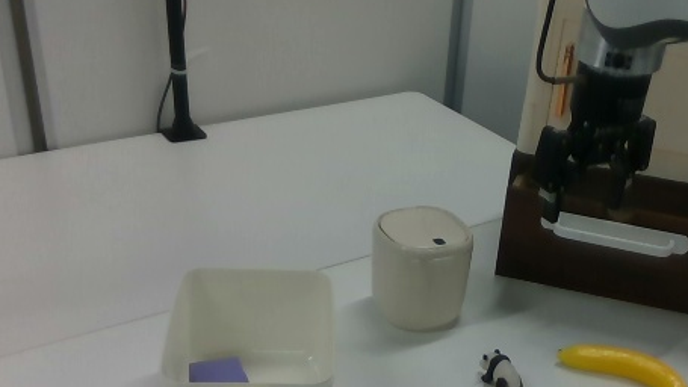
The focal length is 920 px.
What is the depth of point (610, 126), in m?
0.925
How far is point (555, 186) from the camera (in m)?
0.960
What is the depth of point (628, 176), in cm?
101.1
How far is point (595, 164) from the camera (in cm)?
97.3
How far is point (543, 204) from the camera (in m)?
0.982
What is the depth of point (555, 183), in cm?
96.0
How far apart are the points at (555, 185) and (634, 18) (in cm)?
24.5
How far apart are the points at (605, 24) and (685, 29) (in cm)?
7.4
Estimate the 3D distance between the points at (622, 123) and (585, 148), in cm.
4.7
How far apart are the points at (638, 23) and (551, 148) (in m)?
0.209
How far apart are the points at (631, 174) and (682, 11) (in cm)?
31.3
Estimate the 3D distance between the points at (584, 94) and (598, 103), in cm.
1.8
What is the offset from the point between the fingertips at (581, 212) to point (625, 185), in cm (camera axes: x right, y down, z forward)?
4.8, -3.0, 0.0
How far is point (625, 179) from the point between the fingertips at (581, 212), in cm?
6.1
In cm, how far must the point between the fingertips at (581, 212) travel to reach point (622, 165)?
6.7
